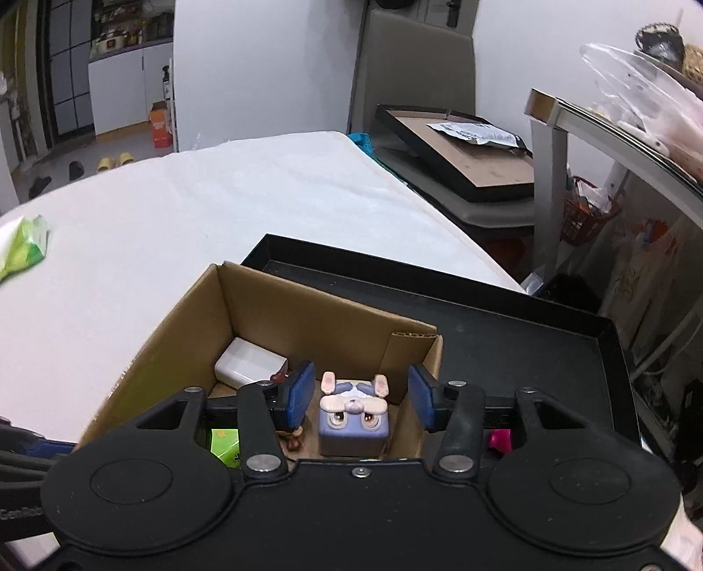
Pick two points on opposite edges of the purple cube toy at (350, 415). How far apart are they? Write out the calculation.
Actual size ≈ 4.3 cm
Edges: (318, 415), (388, 416)
Apparent size = √((388 - 318)² + (416 - 415)²) = 70 px
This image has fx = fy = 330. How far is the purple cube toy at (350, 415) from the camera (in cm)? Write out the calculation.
Depth = focal length · actual size / apparent size = 330 · 4.3 / 70 = 20.3 cm
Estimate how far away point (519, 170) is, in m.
0.734
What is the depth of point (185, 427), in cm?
6.6
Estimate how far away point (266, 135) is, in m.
1.466
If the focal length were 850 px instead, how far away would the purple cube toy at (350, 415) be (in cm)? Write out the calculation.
Depth = focal length · actual size / apparent size = 850 · 4.3 / 70 = 52.2 cm
